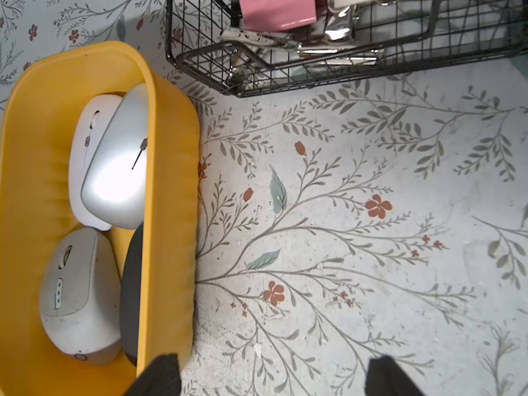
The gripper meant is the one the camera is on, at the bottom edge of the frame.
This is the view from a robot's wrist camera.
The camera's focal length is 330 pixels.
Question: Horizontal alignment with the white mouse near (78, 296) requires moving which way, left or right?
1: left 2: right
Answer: 1

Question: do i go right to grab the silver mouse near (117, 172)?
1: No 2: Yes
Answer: 1

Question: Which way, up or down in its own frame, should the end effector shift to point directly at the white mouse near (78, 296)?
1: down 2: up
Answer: 1

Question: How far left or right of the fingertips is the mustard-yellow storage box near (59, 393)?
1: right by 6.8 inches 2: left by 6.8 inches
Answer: 2

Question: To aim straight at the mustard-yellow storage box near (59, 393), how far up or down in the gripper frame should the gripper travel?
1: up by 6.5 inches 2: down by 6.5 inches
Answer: 2

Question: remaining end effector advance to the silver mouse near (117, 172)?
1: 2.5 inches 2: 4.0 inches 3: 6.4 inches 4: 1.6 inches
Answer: 3

